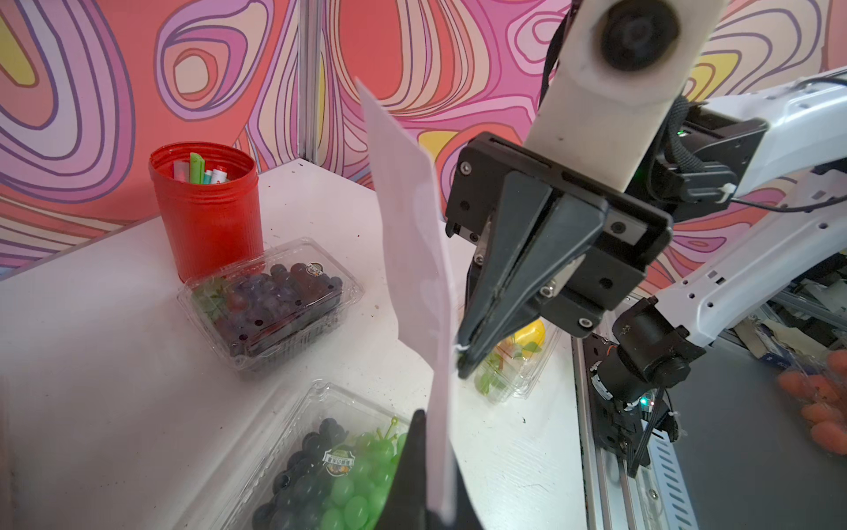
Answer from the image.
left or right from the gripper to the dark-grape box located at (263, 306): left
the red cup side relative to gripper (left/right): left
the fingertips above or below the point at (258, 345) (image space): below
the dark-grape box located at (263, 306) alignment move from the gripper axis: left by 18.0 cm, down by 10.3 cm
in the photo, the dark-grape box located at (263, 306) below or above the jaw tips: above
